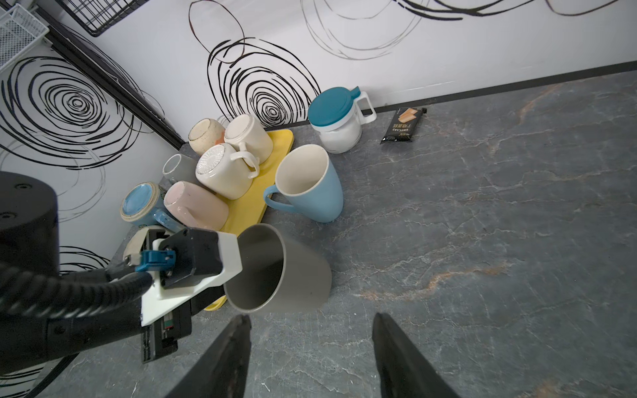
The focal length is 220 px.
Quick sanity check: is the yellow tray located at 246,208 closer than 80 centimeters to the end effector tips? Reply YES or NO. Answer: YES.
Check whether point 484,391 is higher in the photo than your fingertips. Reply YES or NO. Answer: NO.
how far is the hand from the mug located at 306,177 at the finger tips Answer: I'd put it at 26.5 centimeters.
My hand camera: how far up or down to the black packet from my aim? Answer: Just 2.2 centimeters up.
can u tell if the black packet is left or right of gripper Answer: That's right.
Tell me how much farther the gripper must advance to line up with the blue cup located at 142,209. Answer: Estimated 30.2 centimeters.
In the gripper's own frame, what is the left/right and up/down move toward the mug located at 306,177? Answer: In the gripper's frame, pointing the fingers straight at the mug located at 306,177 calls for a shift of 0.4 centimeters left and 4.3 centimeters down.
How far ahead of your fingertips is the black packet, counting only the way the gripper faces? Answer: 33.6 centimeters more.
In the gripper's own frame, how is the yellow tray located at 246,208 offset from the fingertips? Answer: Shift 13.0 centimeters left, 14.1 centimeters down and 34.7 centimeters forward.
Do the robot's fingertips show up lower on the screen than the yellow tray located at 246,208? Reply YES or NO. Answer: YES.
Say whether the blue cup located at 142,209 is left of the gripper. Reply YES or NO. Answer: YES.
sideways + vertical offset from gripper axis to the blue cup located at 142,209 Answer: The alignment correction needed for the blue cup located at 142,209 in the tool frame is 30.8 centimeters left and 11.7 centimeters down.
